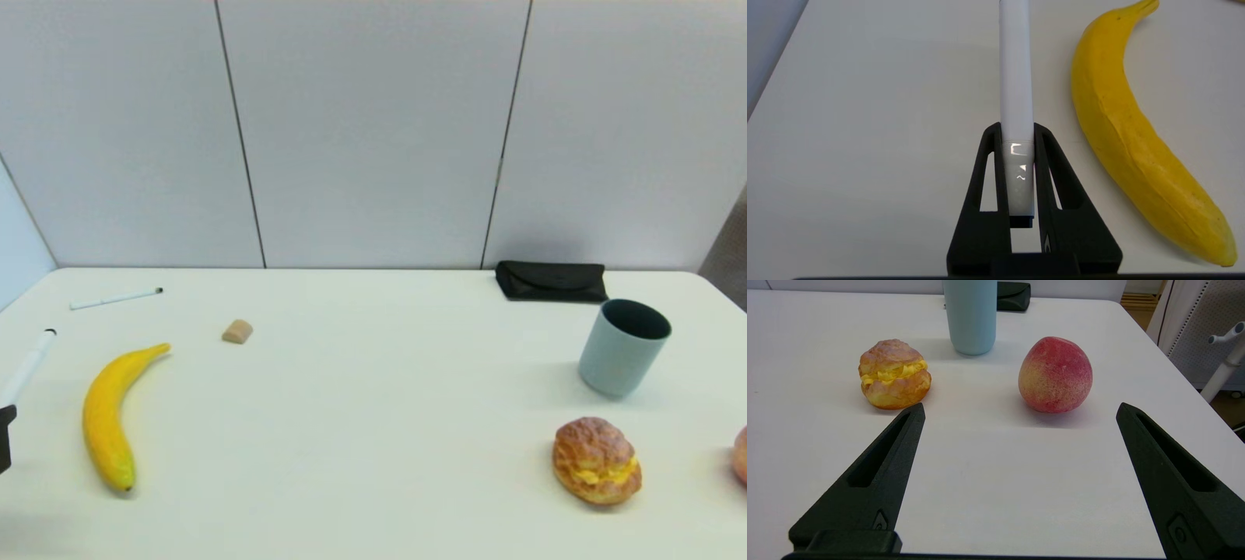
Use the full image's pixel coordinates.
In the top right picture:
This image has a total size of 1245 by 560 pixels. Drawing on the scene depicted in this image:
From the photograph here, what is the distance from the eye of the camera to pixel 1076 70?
0.184 metres

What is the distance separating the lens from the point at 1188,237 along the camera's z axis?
0.147m

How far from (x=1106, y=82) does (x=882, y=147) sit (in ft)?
0.575

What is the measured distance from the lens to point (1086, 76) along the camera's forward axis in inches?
6.88

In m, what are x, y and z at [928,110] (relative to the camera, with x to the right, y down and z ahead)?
(-0.059, -0.028, 0.209)

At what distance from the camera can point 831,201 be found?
0.623ft

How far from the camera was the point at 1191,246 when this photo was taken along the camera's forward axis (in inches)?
5.85

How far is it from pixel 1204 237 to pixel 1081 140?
9.3 cm

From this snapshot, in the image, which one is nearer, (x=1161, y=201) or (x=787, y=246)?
(x=1161, y=201)

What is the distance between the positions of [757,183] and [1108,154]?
267 millimetres

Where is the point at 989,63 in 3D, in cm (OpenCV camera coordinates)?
(-0.9, -7.0, 21.9)

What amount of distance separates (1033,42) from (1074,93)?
71 millimetres

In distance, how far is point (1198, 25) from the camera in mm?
219

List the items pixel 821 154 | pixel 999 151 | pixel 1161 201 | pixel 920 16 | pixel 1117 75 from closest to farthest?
pixel 999 151 → pixel 1161 201 → pixel 1117 75 → pixel 821 154 → pixel 920 16

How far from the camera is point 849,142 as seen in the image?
0.204m

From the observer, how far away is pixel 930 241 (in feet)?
0.581

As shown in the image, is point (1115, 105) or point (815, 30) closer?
point (1115, 105)

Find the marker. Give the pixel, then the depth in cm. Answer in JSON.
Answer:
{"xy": [1015, 69], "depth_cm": 12.0}
